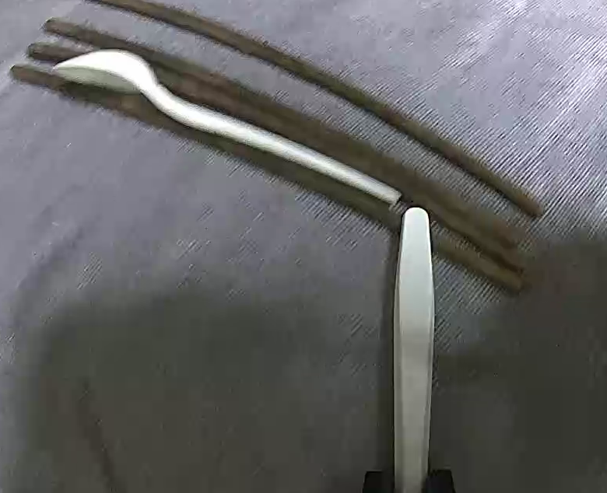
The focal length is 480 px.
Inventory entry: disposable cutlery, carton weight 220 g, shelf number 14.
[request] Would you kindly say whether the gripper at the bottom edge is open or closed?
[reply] The gripper appears to be closed around a long white object.
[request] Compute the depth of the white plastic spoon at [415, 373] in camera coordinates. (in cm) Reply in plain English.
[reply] The distance from the camera to the white plastic spoon at [415, 373] is 10.7 centimetres.
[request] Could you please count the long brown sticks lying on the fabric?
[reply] Four brown sticks
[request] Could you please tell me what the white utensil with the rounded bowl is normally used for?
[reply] It is normally used for scooping up and eating or stirring food.
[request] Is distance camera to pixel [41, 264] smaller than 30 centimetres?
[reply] Yes
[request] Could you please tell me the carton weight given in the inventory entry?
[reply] The carton weight given is 220 g.
